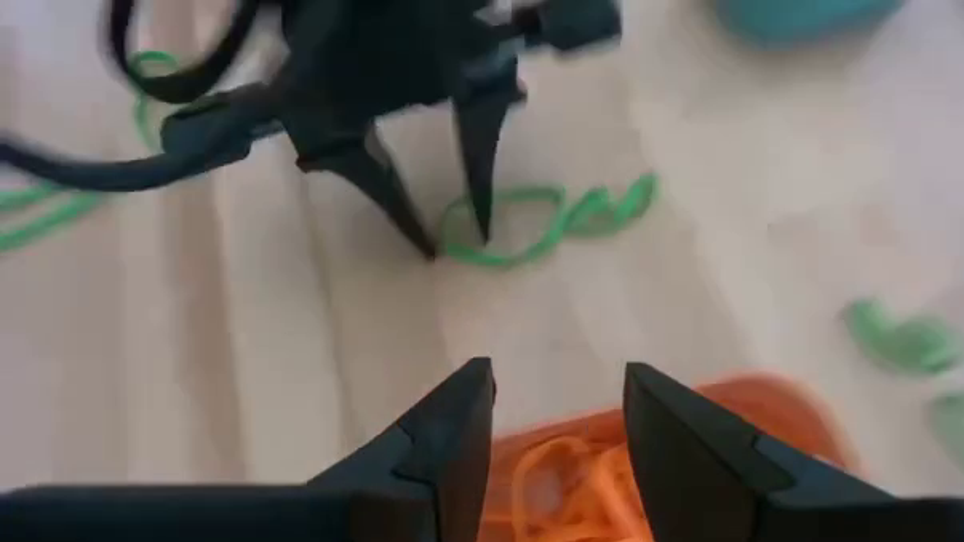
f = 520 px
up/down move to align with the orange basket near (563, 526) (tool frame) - down: 9.6 cm
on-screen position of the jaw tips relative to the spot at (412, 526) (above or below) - above
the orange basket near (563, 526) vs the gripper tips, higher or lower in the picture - lower
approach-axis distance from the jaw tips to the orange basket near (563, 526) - 5.5 cm
